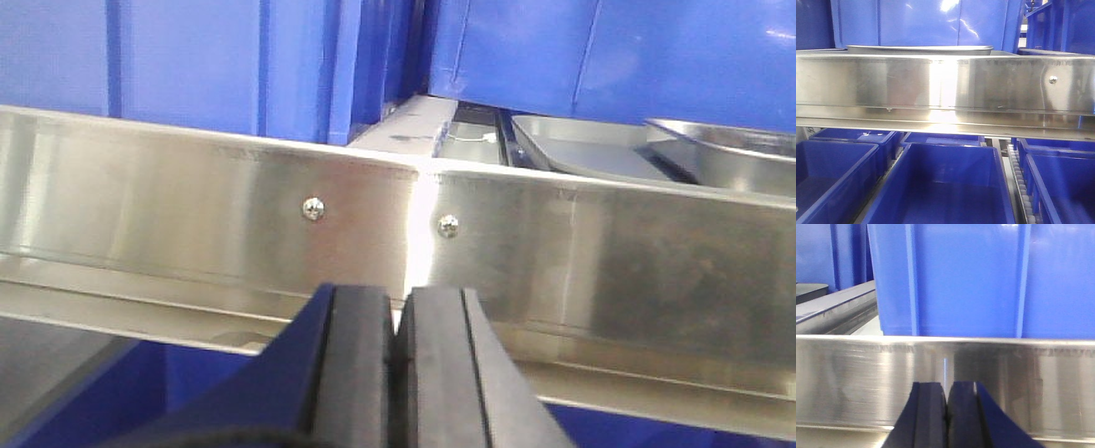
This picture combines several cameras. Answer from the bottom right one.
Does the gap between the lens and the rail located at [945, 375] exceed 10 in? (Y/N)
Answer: N
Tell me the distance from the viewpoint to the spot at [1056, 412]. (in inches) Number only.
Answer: 7.5
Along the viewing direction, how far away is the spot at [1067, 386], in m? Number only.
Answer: 0.185
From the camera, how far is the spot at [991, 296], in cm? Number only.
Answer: 19.2
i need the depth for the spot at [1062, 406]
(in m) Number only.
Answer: 0.189
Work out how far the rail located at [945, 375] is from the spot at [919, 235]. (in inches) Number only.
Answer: 4.0
